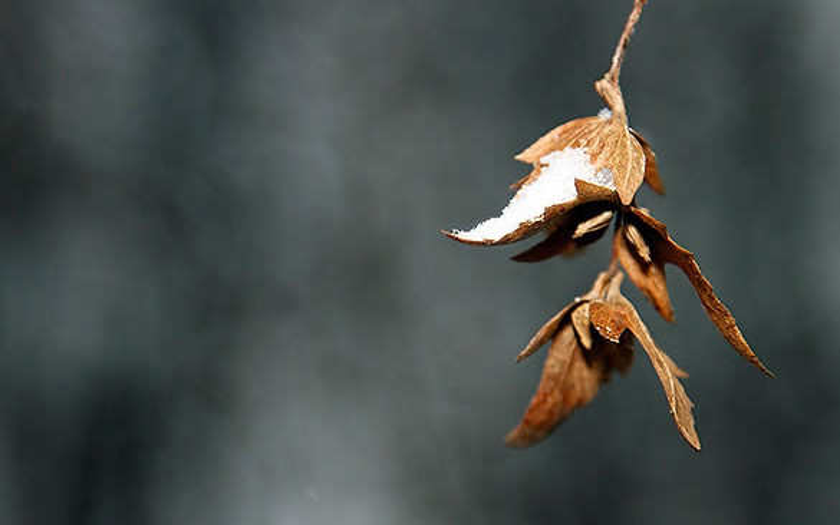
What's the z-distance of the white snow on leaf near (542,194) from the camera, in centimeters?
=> The camera is 9.7 cm from the white snow on leaf near (542,194).
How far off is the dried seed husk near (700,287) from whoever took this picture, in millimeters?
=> About 90 mm.
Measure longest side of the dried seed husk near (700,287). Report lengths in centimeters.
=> Probably 2.0 cm.
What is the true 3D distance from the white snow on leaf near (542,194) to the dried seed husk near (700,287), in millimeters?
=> Around 17 mm.
